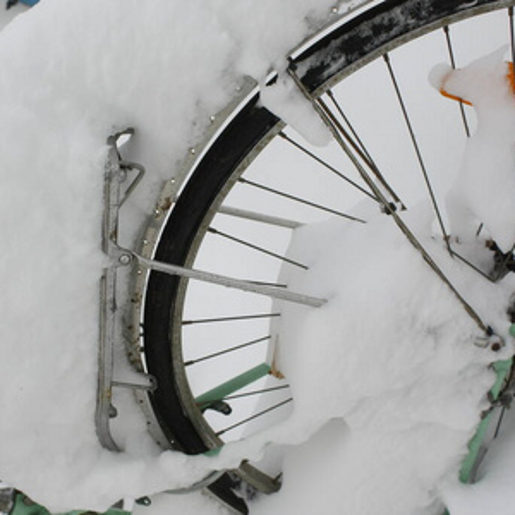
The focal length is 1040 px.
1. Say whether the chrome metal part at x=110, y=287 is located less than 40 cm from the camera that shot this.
No.
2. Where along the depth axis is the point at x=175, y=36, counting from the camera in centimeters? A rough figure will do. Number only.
90
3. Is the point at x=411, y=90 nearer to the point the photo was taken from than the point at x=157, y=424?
No.
